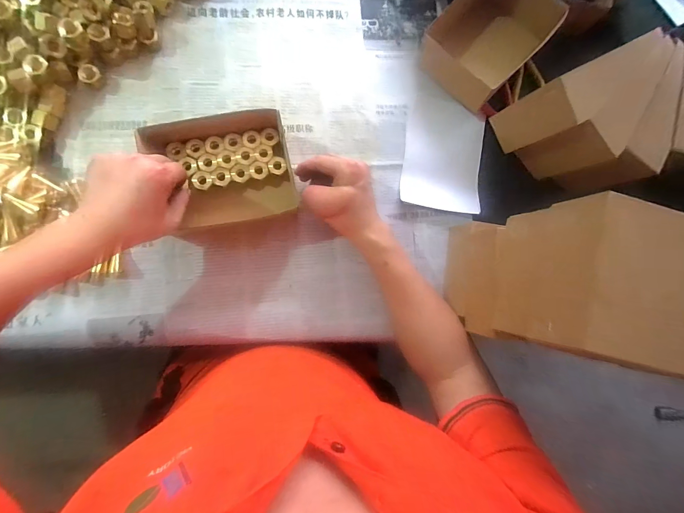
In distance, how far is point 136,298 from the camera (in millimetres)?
399

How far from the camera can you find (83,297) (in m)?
0.39

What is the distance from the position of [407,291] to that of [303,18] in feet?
1.28

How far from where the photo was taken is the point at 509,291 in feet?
1.10

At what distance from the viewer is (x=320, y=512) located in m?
0.20

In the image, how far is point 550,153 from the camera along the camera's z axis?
1.396 ft

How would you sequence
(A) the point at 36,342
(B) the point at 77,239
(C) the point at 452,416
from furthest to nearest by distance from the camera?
(A) the point at 36,342
(C) the point at 452,416
(B) the point at 77,239

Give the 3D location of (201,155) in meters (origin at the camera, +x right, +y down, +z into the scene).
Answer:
(-0.169, -0.121, 0.401)

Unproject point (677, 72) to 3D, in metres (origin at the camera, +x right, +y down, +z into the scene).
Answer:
(0.381, -0.209, 0.381)

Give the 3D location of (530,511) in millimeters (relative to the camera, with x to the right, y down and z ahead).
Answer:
(134, 181, 238)

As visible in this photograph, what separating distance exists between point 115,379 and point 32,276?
690 mm

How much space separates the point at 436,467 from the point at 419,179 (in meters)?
0.34

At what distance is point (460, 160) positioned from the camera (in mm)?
469

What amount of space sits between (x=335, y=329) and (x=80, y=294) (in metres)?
0.30

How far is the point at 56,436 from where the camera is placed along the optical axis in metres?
0.77

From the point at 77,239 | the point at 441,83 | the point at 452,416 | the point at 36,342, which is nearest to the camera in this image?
the point at 77,239

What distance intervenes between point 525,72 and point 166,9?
0.49 metres

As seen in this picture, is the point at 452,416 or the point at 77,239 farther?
the point at 452,416

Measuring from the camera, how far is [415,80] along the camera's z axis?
0.45 metres

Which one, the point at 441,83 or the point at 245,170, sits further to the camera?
the point at 441,83

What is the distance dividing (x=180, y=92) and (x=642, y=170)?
1.843 ft

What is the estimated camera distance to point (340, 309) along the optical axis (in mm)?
427

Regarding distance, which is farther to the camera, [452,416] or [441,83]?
[441,83]
